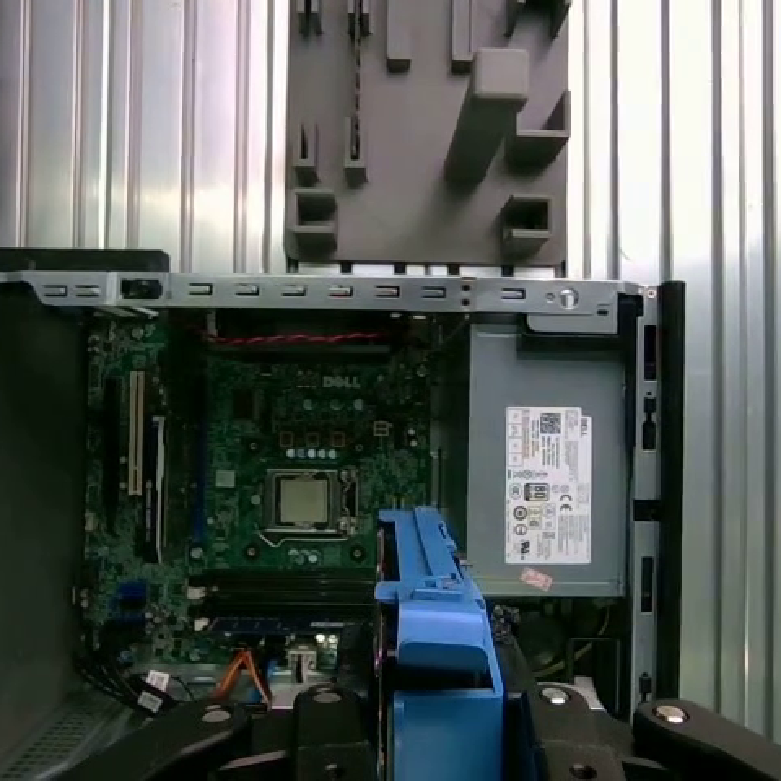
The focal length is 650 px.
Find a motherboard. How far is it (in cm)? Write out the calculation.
Position in the image: (249, 459)
Edges: (87, 488), (428, 499)
Size in the image = sqrt((428 - 87)^2 + (499 - 488)^2) = 341 px
True size ≈ 24.1 cm
Depth = focal length * true size / size in the image = 650 * 24.1 / 341 = 45.9 cm
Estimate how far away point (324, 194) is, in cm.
43.0
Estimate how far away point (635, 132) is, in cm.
48.0
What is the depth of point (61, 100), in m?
0.47
